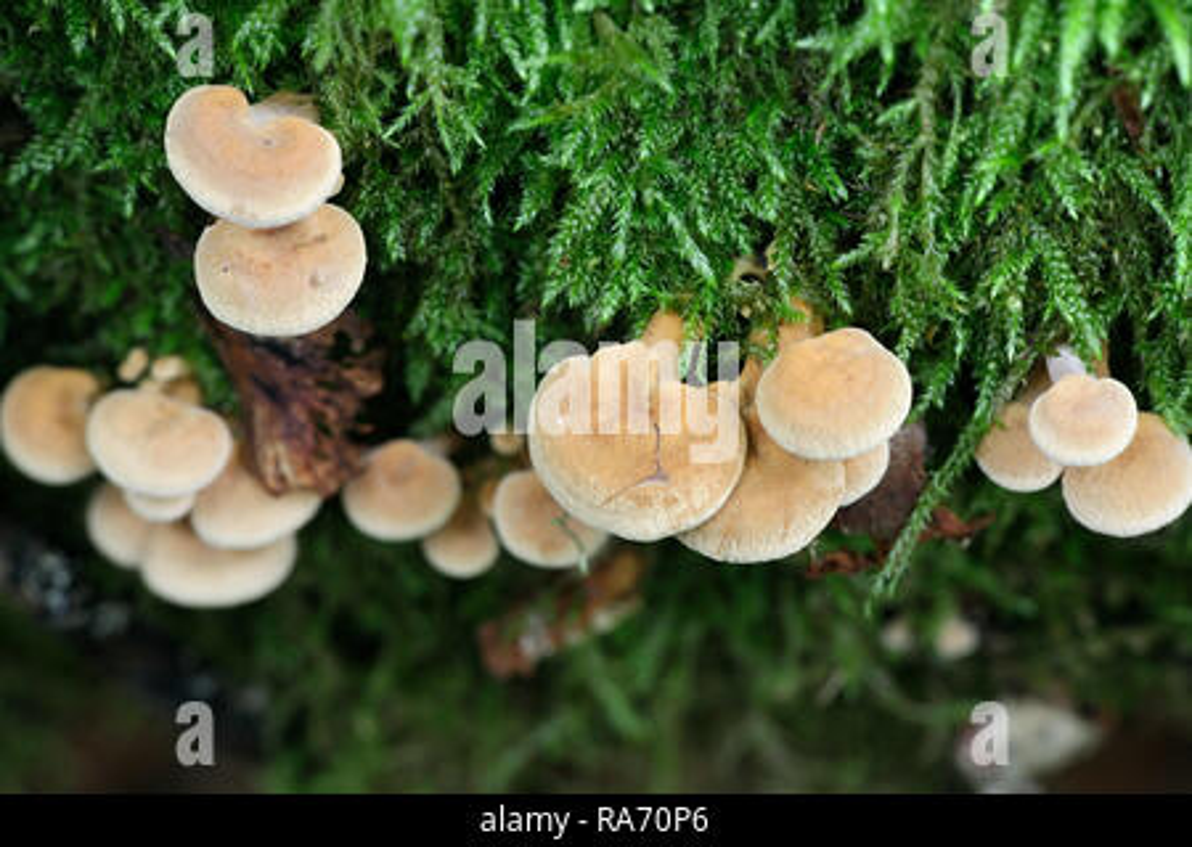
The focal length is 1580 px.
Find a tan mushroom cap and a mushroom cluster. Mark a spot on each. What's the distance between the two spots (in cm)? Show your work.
Tan mushroom cap: at (634, 443), depth ≈ 16.7 cm
Mushroom cluster: at (719, 438), depth ≈ 17.0 cm
Offset across the image ≈ 0.9 cm
Depth offset = 17.0 - 16.7 = 0.3 cm
Distance = √(offset across the image² + depth offset²) = √(0.9² + 0.3²) = 0.9 cm
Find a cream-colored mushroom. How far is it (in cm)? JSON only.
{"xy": [250, 157], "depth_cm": 16.8}
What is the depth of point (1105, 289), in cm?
18.8
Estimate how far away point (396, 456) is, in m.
0.22
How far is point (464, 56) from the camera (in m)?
0.18
